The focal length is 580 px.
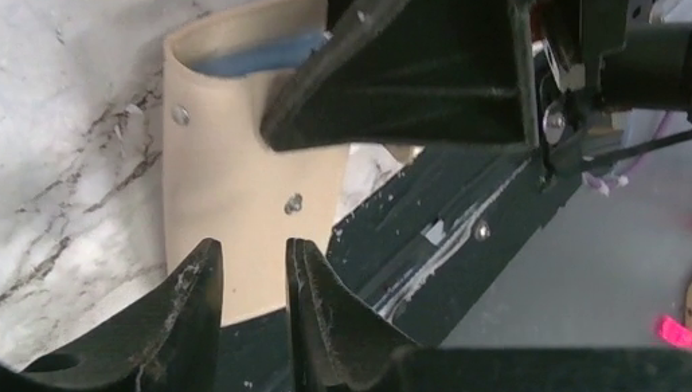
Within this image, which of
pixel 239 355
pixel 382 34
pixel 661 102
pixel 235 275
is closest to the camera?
pixel 382 34

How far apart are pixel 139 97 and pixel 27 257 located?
2.59 inches

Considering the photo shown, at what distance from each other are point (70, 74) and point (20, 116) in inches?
0.82

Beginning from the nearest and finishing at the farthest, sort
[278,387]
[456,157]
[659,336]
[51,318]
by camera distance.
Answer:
1. [51,318]
2. [278,387]
3. [456,157]
4. [659,336]

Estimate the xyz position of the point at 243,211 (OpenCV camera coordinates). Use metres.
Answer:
(-0.037, 0.005, 0.206)

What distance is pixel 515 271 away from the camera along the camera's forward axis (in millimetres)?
427

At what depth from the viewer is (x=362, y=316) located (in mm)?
95

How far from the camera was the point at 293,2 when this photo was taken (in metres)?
0.190

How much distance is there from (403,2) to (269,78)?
0.063 metres

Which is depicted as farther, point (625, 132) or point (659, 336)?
point (659, 336)

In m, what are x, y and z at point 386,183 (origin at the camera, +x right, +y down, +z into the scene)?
(0.020, -0.007, 0.308)

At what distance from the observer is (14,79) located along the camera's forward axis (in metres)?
0.168

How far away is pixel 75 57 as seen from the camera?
0.591 ft

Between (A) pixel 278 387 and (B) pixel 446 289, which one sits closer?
(A) pixel 278 387

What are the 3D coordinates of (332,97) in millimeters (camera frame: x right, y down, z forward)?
(-4, -28, 168)

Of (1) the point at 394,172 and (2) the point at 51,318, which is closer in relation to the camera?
(2) the point at 51,318

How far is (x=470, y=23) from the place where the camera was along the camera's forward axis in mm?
143

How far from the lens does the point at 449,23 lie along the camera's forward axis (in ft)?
0.470

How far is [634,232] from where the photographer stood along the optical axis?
23.07 inches

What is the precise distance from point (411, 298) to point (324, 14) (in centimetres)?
19.2

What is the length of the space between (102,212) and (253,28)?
8.3cm

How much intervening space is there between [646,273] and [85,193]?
60.2cm

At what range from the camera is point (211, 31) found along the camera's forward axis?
0.592ft
